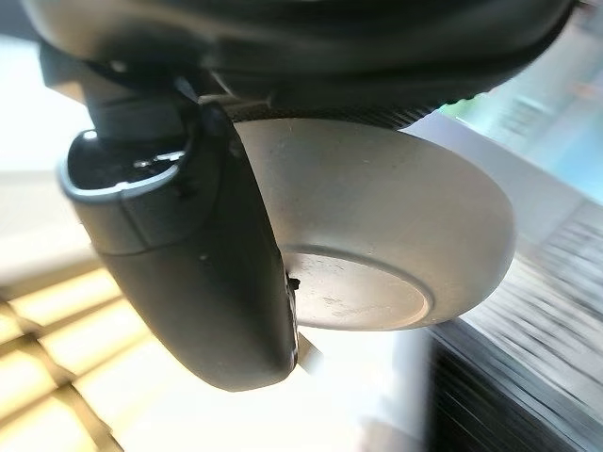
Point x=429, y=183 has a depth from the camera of 9.0 cm.
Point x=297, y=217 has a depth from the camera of 9.7 cm.
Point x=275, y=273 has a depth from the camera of 7.3 cm.
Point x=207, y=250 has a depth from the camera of 5.7 cm.
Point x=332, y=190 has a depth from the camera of 9.2 cm.
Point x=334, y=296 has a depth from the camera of 13.9 cm.
